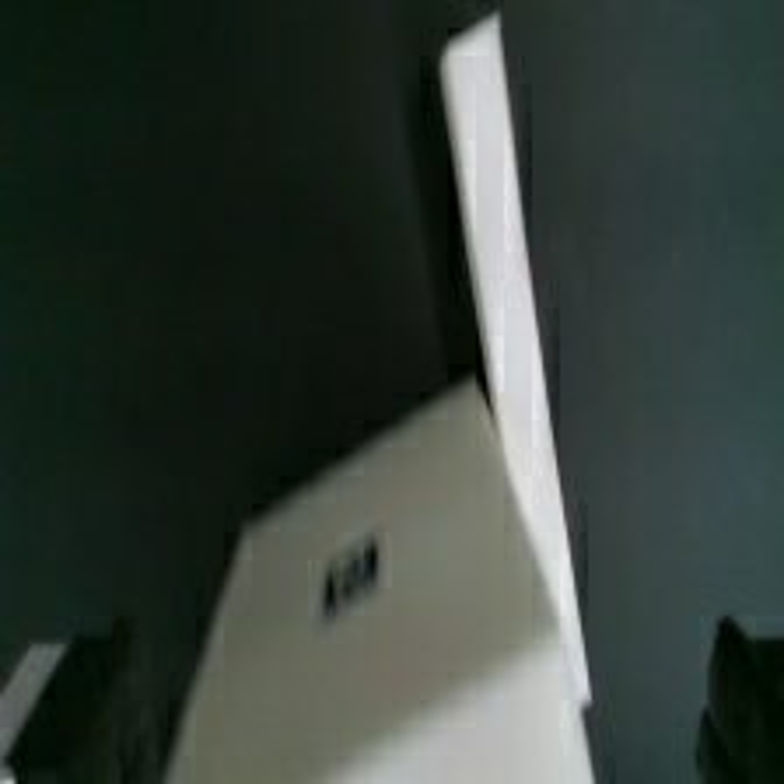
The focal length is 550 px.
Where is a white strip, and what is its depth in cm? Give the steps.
Position in the image: (470, 68)
Edge pixels: (487, 366), (539, 358)
Span in the image = √((539 − 487)² + (366 − 358)²) = 53 px
True span ≈ 2.2 cm
Depth = focal length × true span ÷ span in the image = 550 × 2.2 ÷ 53 = 22.8 cm
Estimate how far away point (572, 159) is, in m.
0.25
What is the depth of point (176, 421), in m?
0.26
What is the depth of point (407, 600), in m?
0.18
